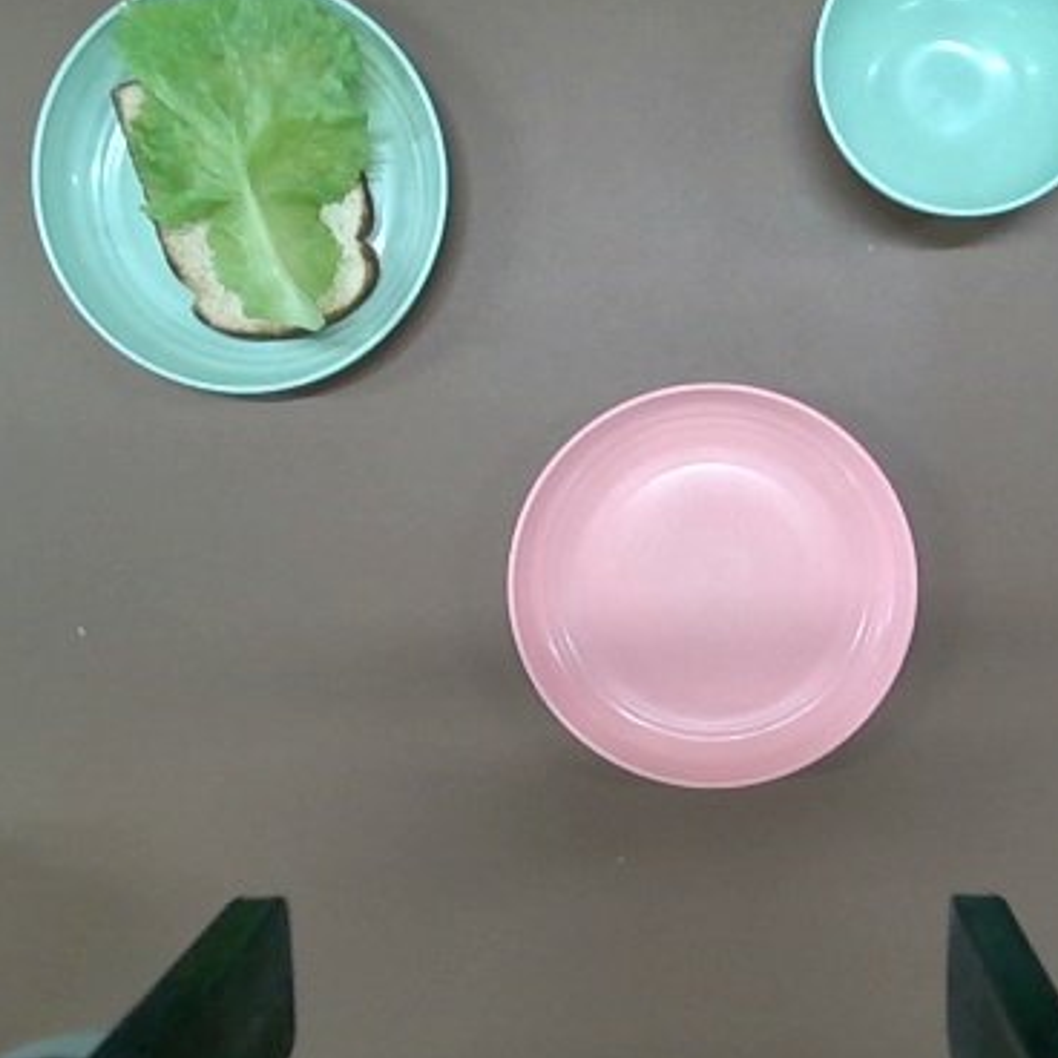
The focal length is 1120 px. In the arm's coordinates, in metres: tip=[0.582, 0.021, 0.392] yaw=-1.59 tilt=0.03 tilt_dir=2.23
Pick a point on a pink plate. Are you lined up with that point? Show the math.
Pink plate: pixel (714, 547)
Spot straight below the gripper: (690, 542)
Gap right in the picture ≈ 0.011 m
Gap up in the picture ≈ -0.003 m
Picture right, in the arm's axes = (cos(yaw), sin(yaw)) = (cos(-1.59), sin(-1.59)) = (-0.019, -1.000)
Picture up, in the arm's axes = (-sin(yaw), cos(yaw)) = (1.000, -0.019)
Move = gap right × picture right + gap up × picture up = 0.011 × (-0.019, -1.000) + (-0.003) × (1.000, -0.019) = (-0.003, -0.011) m
New position = tip + move = (0.582, 0.021) + (-0.003, -0.011) = (0.579, 0.010) m
Length of the move = √((-0.003)² + (-0.011)²) = 0.011 m
Lined up (within 0.02 m)? 0.011 < 0.02, so yes
